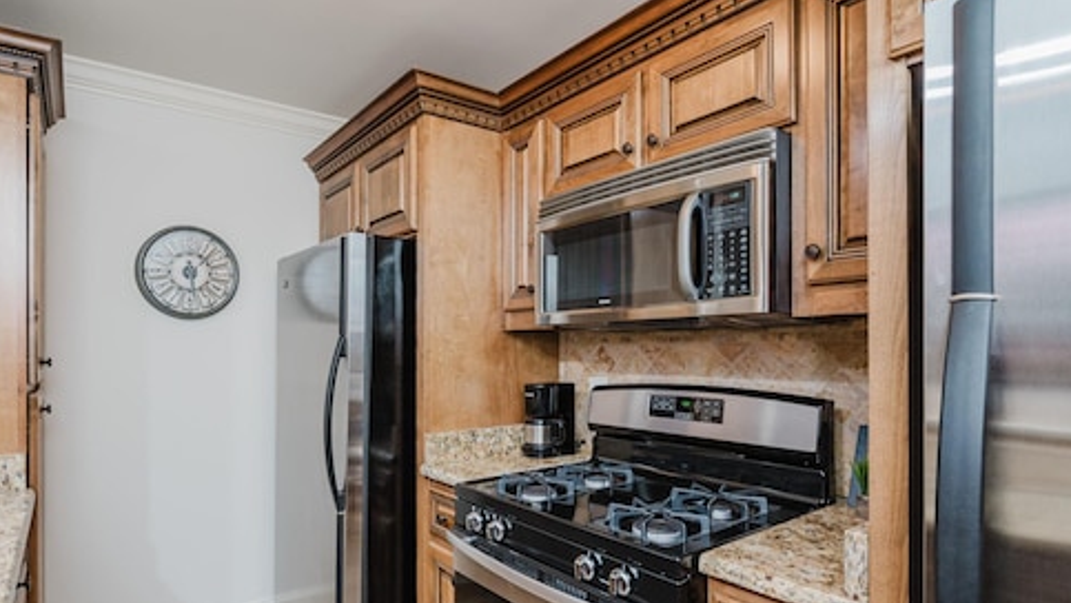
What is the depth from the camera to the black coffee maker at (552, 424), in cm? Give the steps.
Edges: (549, 381), (549, 457)
Physical span parallel to the image plane ≈ 28.9 cm
Apparent span = 457 - 381 = 76 px
Focal length ≈ 620 px
Distance = focal length * physical span / apparent span = 620 * 28.9 / 76 = 235.8 cm
